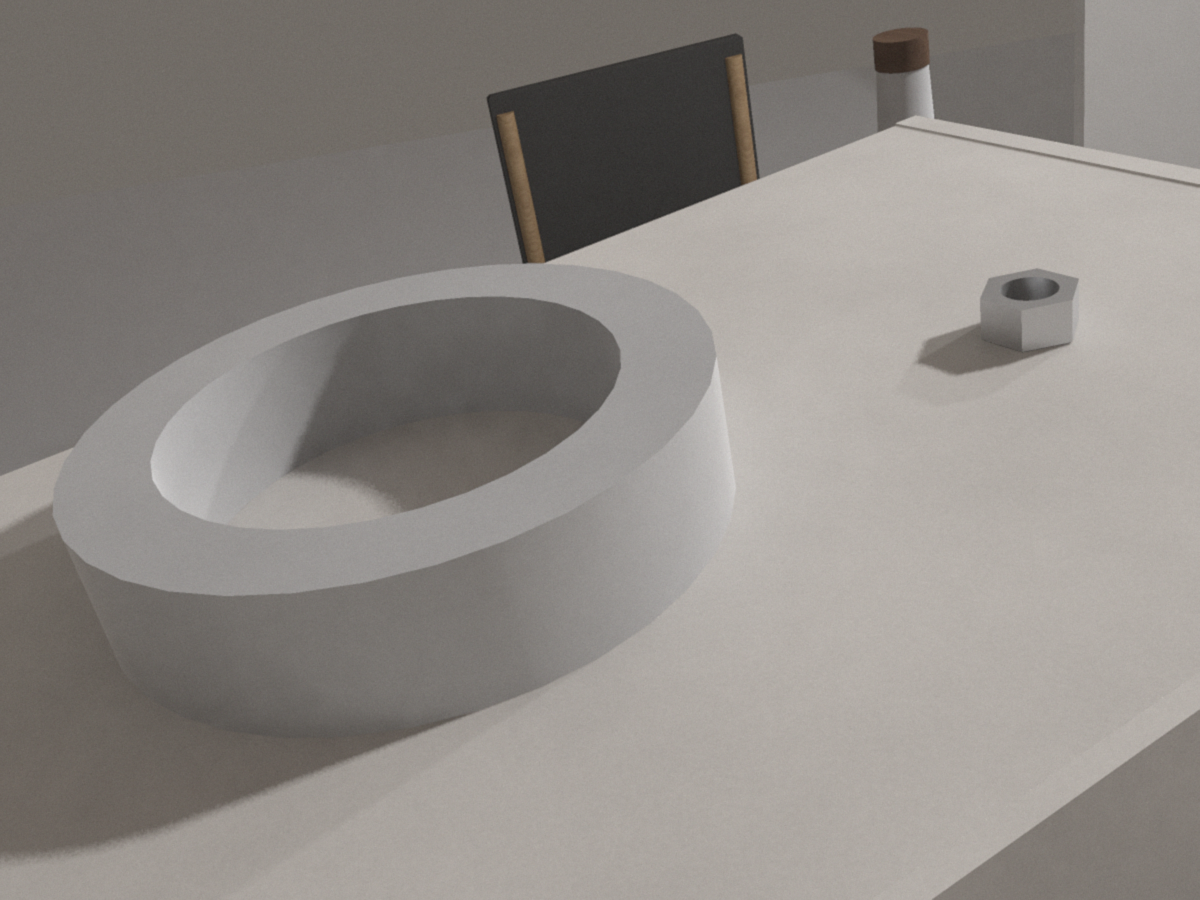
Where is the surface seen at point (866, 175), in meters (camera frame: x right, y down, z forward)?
(0.067, -0.069, 0.330)

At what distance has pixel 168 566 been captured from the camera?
17.5 cm

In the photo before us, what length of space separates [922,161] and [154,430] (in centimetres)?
20.7

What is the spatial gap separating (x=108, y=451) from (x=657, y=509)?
9.2 cm

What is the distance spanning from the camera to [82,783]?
17.6 centimetres

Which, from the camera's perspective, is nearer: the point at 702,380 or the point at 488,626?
the point at 488,626

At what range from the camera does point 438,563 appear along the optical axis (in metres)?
0.163

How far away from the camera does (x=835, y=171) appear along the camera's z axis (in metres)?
0.337

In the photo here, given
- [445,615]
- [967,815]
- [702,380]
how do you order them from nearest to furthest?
[967,815], [445,615], [702,380]

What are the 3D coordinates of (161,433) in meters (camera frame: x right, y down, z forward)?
(-0.071, -0.003, 0.212)

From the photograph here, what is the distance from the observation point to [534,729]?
0.170 metres

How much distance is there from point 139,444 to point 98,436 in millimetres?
10

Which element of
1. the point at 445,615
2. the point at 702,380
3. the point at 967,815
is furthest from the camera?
the point at 702,380

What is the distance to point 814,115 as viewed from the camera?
453.0 cm

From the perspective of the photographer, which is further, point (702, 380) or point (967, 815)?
point (702, 380)

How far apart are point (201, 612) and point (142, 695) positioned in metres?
0.031

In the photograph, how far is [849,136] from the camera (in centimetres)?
426.0

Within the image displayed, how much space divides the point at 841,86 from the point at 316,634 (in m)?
4.899

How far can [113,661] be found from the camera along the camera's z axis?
200 millimetres

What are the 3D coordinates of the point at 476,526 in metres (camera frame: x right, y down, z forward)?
(-0.016, 0.010, 0.170)

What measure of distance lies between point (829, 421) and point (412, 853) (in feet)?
0.354

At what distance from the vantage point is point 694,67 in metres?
2.071
